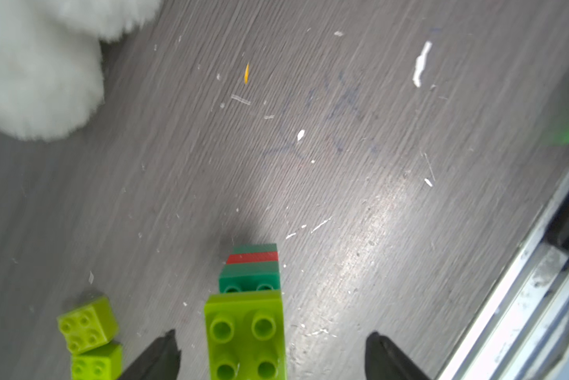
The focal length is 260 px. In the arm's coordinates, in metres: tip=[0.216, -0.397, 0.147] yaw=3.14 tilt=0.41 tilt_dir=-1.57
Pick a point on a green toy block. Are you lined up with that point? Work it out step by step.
Green toy block: at (248, 369)
Where the gripper would land: (266, 343)
Error right in the picture ≈ -0.007 m
Error up in the picture ≈ -0.011 m
Picture right, in the arm's axes = (cos(yaw), sin(yaw)) = (cos(3.14), sin(3.14)) = (-1.000, 0.002)
Picture up, in the arm's axes = (-sin(yaw), cos(yaw)) = (-0.002, -1.000)
Move = error right × picture right + error up × picture up = -0.007 × (-1.000, 0.002) + (-0.011) × (-0.002, -1.000) = (0.007, 0.011) m
Target = tip + move = (0.216, -0.397) + (0.007, 0.011) = (0.223, -0.386) m
Length of the move = √(0.007² + 0.011²) = 0.013 m
Lined up (within 0.02 m)? 0.013 < 0.02, so yes
